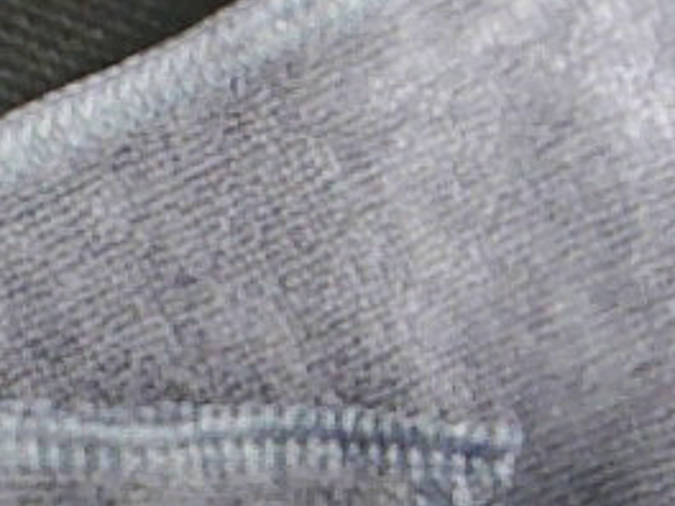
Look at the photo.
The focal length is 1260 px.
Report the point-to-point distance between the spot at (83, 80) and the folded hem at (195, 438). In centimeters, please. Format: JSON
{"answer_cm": 3.7}
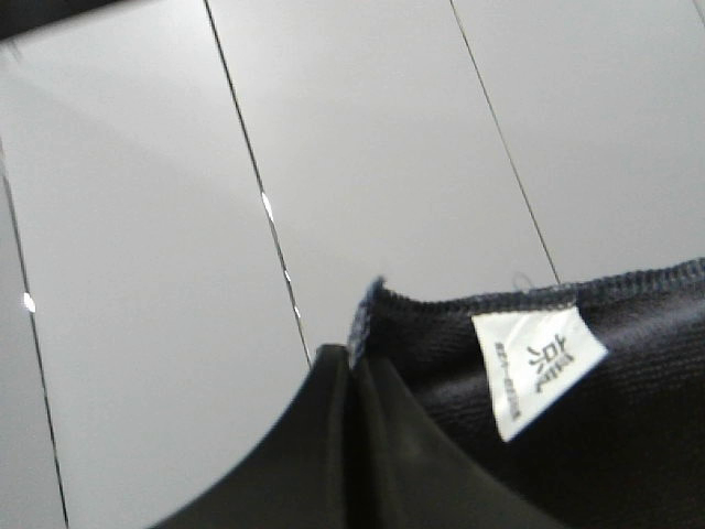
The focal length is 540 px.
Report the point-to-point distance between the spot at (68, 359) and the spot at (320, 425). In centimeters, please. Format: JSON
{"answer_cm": 83.7}
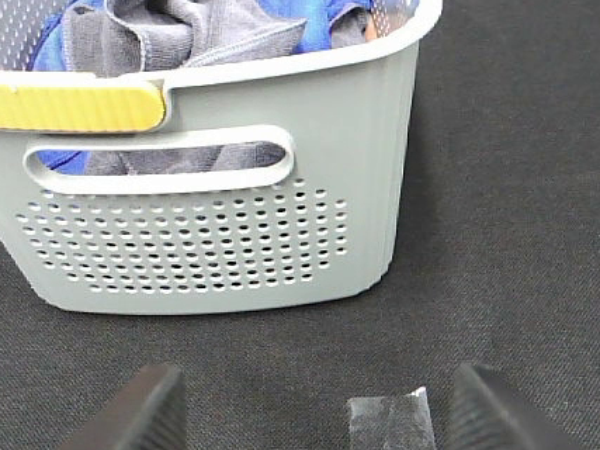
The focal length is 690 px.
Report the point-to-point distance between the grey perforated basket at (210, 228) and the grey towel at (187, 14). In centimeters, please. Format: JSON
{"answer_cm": 13.1}
